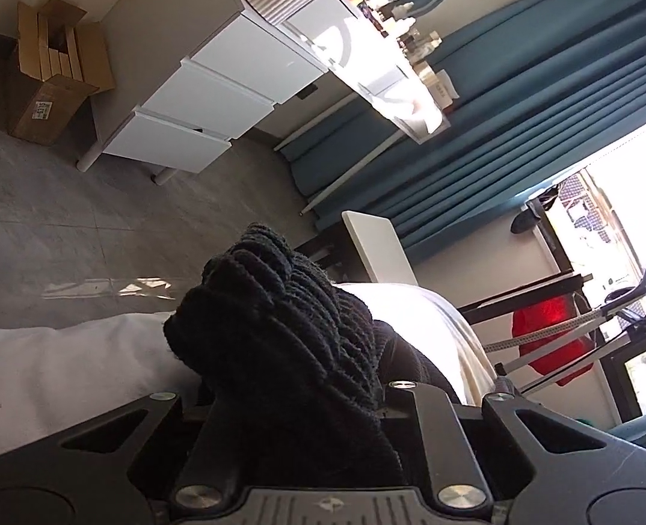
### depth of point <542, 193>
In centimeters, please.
177.9 cm

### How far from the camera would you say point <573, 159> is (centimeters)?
154.7 cm

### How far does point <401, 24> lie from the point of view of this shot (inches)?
54.3 in

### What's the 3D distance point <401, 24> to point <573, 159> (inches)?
33.4 in

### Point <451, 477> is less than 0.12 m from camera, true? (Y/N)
Y

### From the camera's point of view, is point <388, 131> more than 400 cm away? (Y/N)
N

